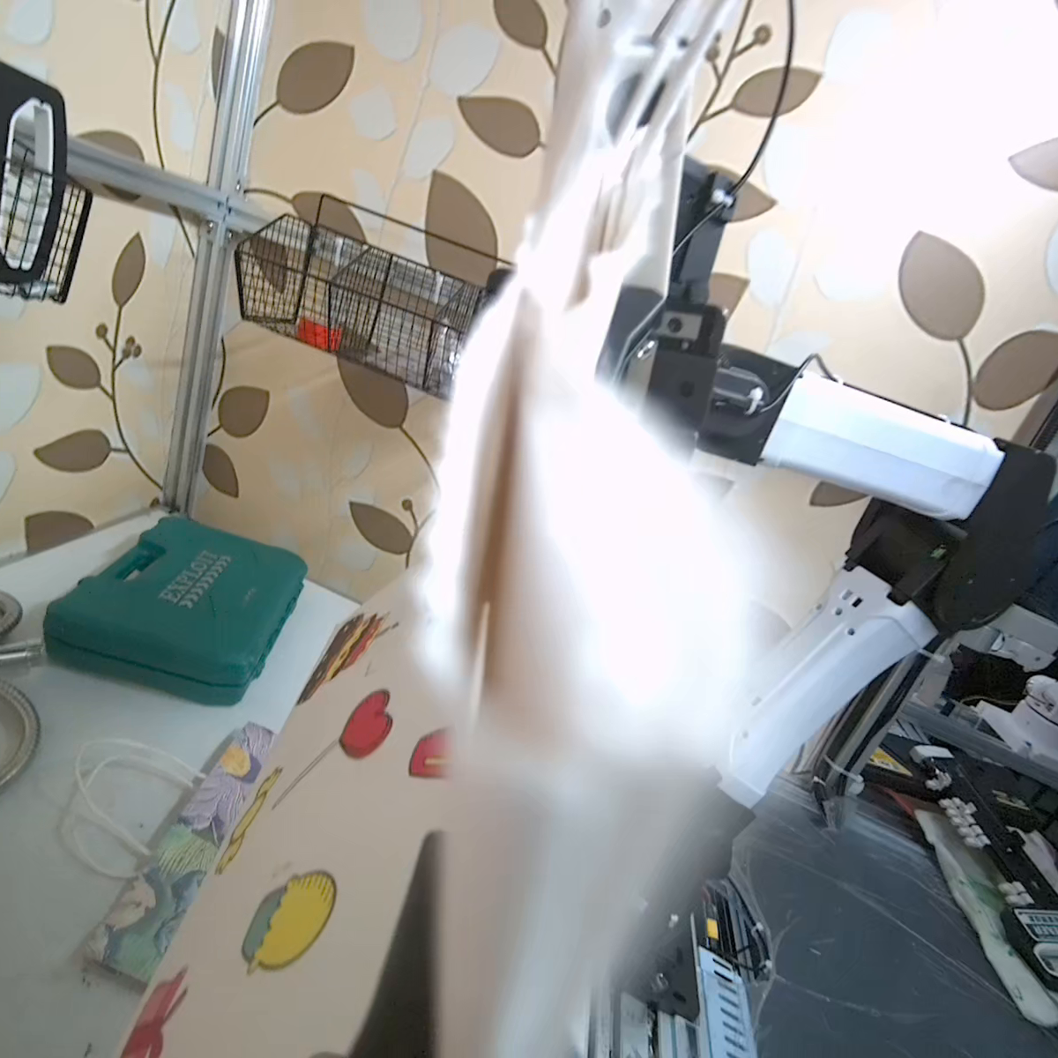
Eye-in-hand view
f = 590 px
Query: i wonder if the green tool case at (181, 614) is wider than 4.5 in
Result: Yes
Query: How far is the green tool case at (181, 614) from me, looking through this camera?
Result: Depth: 590 mm.
